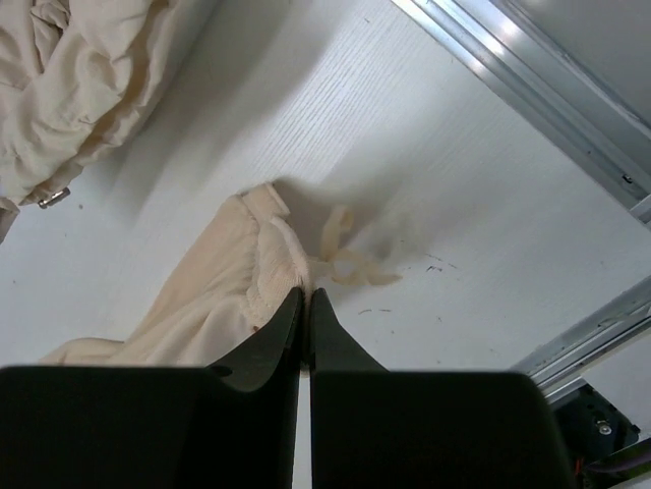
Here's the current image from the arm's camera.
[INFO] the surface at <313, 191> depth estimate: 38.9 centimeters.
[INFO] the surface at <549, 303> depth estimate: 35.8 centimeters.
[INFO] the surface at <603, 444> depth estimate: 38.8 centimeters.
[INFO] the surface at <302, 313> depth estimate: 12.1 centimeters.
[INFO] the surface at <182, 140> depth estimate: 41.3 centimeters.
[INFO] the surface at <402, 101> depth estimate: 33.5 centimeters.
